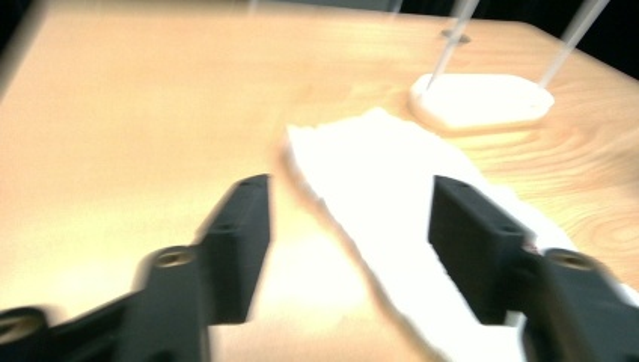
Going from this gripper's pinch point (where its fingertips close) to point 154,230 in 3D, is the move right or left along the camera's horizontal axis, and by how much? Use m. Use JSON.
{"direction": "left", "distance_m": 0.102}

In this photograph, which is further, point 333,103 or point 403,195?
point 333,103

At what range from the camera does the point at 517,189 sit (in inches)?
9.41

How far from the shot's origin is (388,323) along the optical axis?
0.161 meters

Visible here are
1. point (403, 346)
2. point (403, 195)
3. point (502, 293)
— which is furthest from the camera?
point (403, 195)

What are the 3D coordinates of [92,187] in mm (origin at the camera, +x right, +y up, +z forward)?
(-136, -4, 196)

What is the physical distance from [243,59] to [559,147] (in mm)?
297

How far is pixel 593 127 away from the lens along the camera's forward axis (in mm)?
313

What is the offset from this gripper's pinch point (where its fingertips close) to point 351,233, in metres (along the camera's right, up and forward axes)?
(0.009, -0.024, 0.081)

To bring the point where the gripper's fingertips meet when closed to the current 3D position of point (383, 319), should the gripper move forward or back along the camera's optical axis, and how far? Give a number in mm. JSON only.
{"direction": "forward", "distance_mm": 50}

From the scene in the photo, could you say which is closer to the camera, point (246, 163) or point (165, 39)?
point (246, 163)

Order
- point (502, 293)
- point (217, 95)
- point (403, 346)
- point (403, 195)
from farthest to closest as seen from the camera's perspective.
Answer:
point (217, 95), point (403, 195), point (403, 346), point (502, 293)

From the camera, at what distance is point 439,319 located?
0.547ft

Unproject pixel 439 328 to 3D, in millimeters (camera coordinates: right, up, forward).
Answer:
(61, -74, 164)

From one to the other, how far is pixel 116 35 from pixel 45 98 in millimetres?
108

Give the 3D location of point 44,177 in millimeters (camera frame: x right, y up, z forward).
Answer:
(-167, 2, 197)

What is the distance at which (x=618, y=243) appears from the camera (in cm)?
21.6

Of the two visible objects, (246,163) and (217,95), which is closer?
(246,163)

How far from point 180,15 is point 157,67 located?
10.9cm

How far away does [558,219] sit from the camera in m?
0.222

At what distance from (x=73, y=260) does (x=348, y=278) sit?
0.143m

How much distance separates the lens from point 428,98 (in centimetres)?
29.3

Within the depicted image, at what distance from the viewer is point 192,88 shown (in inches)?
10.68

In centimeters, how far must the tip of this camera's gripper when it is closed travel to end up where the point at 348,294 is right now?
7.8

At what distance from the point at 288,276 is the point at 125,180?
0.120 m

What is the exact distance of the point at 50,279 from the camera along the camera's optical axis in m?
0.158

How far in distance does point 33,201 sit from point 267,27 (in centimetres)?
27.1
